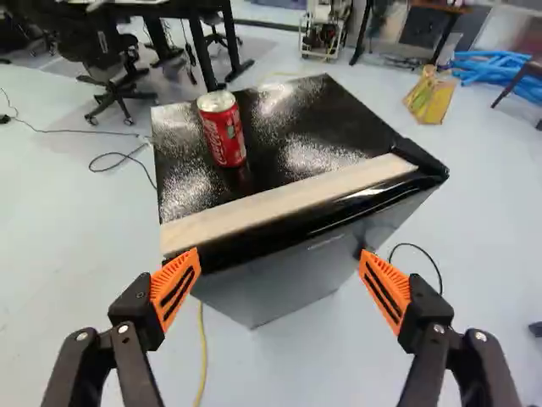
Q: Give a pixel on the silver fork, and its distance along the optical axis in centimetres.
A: Not in frame.
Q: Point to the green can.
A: No green can in this image.
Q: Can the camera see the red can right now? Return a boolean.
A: True
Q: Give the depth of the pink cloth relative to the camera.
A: Not in the image.
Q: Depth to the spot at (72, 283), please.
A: 100.2 cm.
